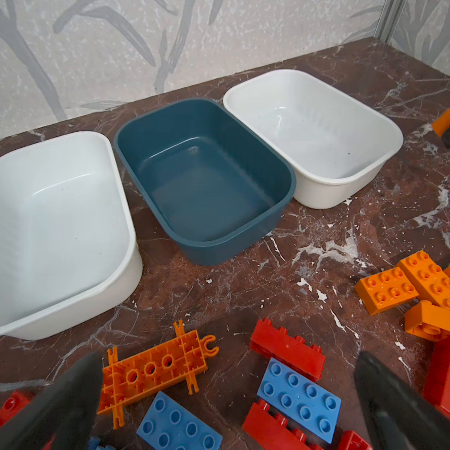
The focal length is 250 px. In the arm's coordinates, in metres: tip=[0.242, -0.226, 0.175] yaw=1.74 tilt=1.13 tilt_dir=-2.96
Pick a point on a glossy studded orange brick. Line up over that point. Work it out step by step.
Glossy studded orange brick: pixel (385, 289)
Spot straight below the gripper: (230, 409)
Error right in the picture ≈ 0.163 m
Error up in the picture ≈ 0.093 m
Picture right, in the arm's axes = (cos(yaw), sin(yaw)) = (cos(1.74), sin(1.74)) = (-0.168, 0.986)
Picture up, in the arm's axes = (-sin(yaw), cos(yaw)) = (-0.986, -0.168)
Move = error right × picture right + error up × picture up = 0.163 × (-0.168, 0.986) + 0.093 × (-0.986, -0.168) = (-0.119, 0.145) m
Goal = tip + move = (0.242, -0.226) + (-0.119, 0.145) = (0.123, -0.081) m
Length of the move = √((-0.119)² + 0.145²) = 0.188 m
Lined up before moving (within 0.02 m)? 0.188 ≥ 0.02, so no
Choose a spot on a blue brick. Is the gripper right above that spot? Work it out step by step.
Blue brick: pixel (170, 428)
Spot straight below the gripper: (230, 409)
Error right in the picture ≈ -0.049 m
Error up in the picture ≈ -0.014 m
Picture right, in the arm's axes = (cos(yaw), sin(yaw)) = (cos(1.74), sin(1.74)) = (-0.168, 0.986)
Picture up, in the arm's axes = (-sin(yaw), cos(yaw)) = (-0.986, -0.168)
Move = error right × picture right + error up × picture up = -0.049 × (-0.168, 0.986) + (-0.014) × (-0.986, -0.168) = (0.022, -0.046) m
Goal = tip + move = (0.242, -0.226) + (0.022, -0.046) = (0.264, -0.272) m
Length of the move = √(0.022² + (-0.046)²) = 0.051 m
Lined up (within 0.02 m)? 0.051 ≥ 0.02, so no
